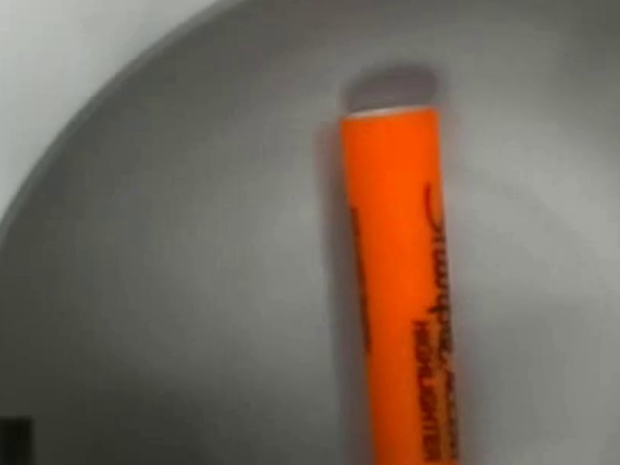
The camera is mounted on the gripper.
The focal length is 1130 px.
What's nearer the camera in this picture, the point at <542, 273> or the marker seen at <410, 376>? The marker seen at <410, 376>
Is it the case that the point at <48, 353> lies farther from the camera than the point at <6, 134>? Nope
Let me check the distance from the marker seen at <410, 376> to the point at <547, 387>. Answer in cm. ~5.4 cm
